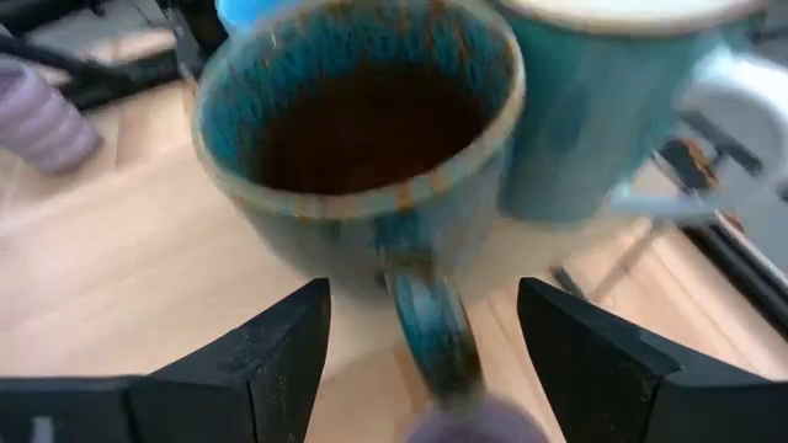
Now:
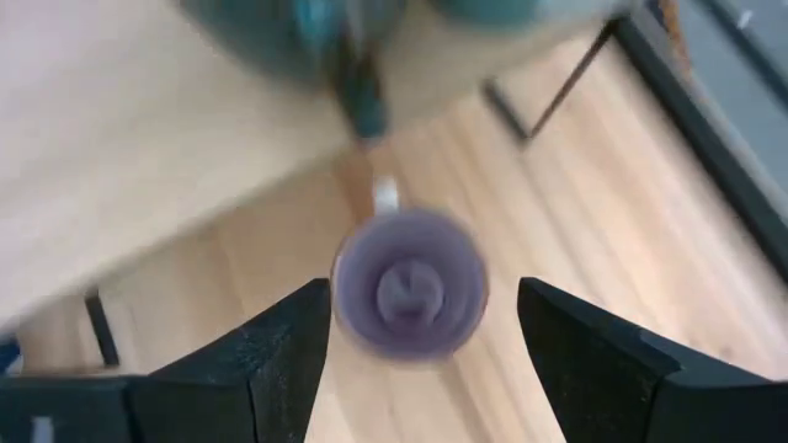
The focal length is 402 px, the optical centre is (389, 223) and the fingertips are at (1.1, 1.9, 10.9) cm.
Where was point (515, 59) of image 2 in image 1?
[577, 246]
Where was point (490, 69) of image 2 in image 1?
[557, 255]
